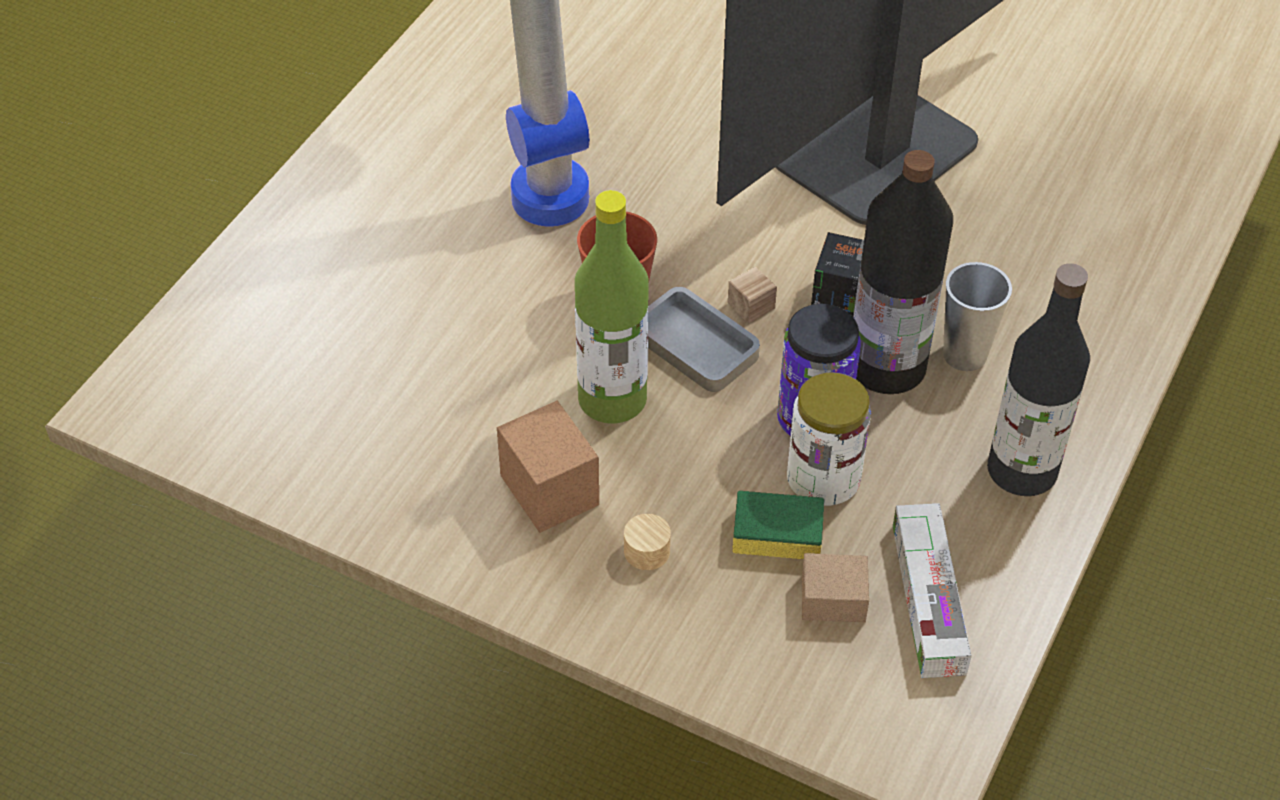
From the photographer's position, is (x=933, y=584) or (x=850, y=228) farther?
(x=850, y=228)

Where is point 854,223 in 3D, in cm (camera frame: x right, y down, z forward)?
(25.4, -20.9, 233.0)

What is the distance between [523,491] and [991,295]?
0.561 metres

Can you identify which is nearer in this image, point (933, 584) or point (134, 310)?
point (933, 584)

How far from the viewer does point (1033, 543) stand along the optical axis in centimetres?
203.7

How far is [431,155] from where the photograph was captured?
2.401m

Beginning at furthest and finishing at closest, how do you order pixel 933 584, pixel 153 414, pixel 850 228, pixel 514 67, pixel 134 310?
pixel 134 310 → pixel 514 67 → pixel 850 228 → pixel 153 414 → pixel 933 584

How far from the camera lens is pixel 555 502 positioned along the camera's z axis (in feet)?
6.617

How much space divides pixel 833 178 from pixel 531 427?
56.7 centimetres

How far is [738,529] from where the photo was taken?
2.006 meters

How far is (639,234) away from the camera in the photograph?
221.0cm

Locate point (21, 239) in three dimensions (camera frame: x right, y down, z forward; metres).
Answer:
(-1.048, -0.272, 3.332)

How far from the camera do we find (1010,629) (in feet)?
6.462

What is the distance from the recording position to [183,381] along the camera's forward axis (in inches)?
85.43

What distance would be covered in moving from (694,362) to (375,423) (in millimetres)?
358

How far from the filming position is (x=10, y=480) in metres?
3.007

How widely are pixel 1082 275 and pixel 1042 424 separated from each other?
18.4 cm

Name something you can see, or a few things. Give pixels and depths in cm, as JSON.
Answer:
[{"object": "cylinder", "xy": [647, 541], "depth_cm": 199.5}]
